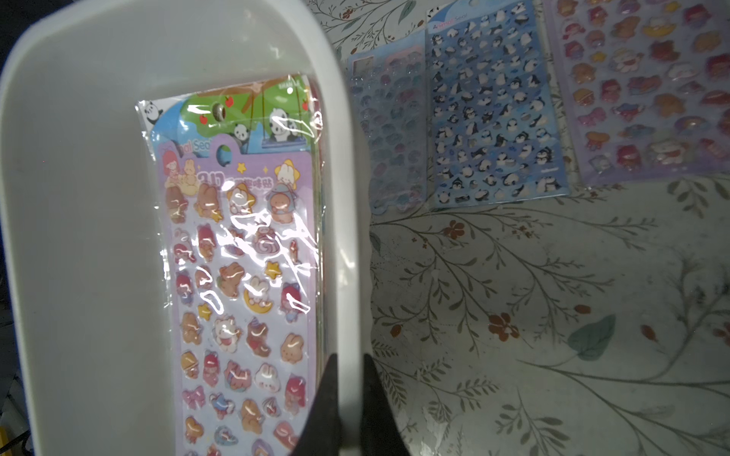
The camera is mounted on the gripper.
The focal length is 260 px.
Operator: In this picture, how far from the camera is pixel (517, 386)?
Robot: 17.3 centimetres
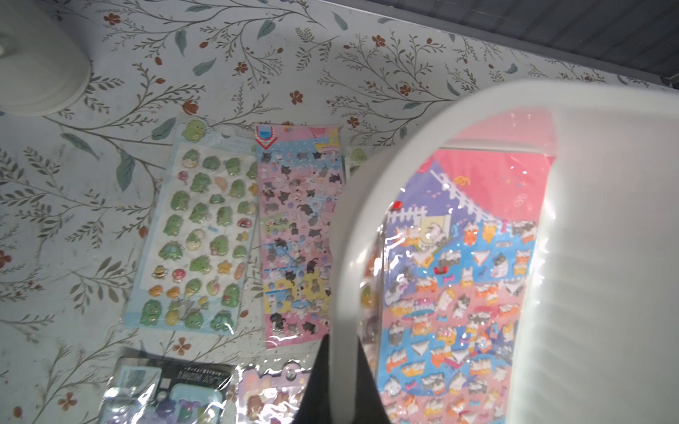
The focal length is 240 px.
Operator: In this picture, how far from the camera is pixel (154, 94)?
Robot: 25.5 centimetres
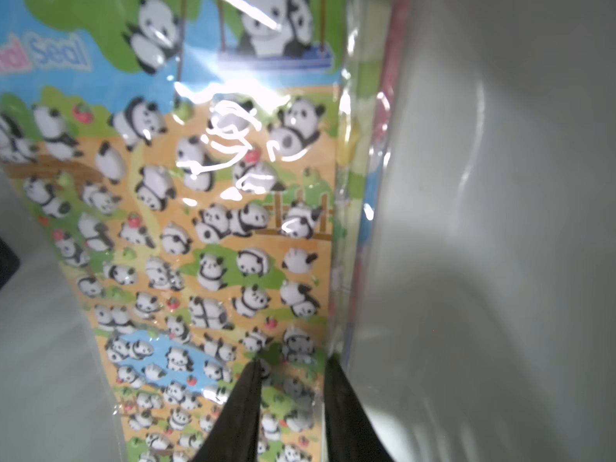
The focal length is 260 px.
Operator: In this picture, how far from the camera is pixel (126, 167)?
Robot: 6.7 centimetres
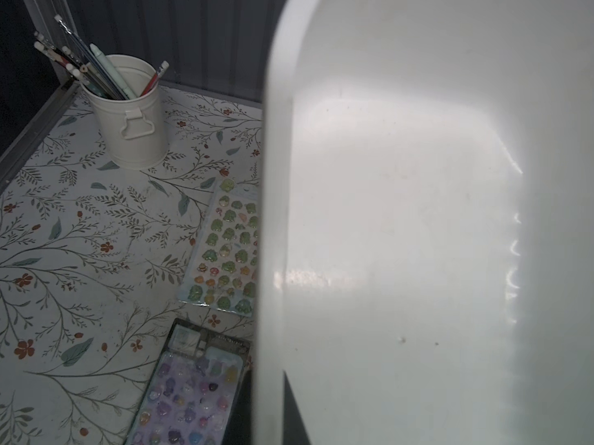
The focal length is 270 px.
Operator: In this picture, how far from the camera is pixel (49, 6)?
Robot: 42.5 centimetres
